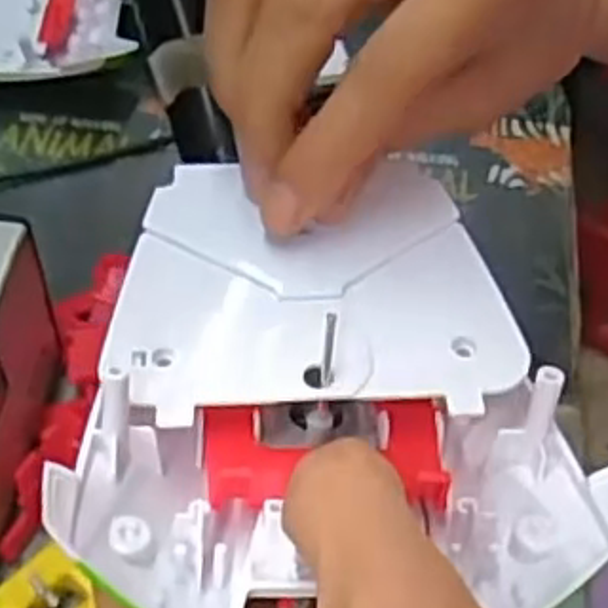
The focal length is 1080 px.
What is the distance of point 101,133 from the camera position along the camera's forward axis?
0.458 m

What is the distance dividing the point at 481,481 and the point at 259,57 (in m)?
0.097

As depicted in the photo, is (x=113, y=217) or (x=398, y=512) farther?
(x=113, y=217)

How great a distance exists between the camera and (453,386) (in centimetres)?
21.4

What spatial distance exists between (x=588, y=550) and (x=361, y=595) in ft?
0.161

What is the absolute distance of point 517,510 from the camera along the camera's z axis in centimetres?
20.9

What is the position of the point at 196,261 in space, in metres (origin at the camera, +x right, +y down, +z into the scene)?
(-0.023, -0.009, 0.231)

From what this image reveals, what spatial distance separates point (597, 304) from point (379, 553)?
1.091 meters

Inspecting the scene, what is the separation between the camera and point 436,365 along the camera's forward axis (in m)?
0.217

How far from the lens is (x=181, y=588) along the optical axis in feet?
0.643

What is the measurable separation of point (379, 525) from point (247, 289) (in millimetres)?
69

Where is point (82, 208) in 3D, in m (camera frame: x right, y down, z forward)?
(-0.093, -0.040, 0.450)

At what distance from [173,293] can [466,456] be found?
0.069m

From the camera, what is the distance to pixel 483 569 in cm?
20.5

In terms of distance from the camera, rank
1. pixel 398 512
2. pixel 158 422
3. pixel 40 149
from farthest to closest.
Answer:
pixel 40 149 → pixel 158 422 → pixel 398 512

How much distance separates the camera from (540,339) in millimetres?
418

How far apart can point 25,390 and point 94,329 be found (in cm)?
3.5

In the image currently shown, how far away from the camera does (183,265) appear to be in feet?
0.757

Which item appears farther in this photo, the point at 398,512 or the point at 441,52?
the point at 441,52

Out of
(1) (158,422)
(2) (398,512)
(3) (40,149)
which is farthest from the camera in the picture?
(3) (40,149)

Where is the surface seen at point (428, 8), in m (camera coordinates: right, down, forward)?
(0.025, -0.059, 0.213)

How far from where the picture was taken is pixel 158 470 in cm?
21.1
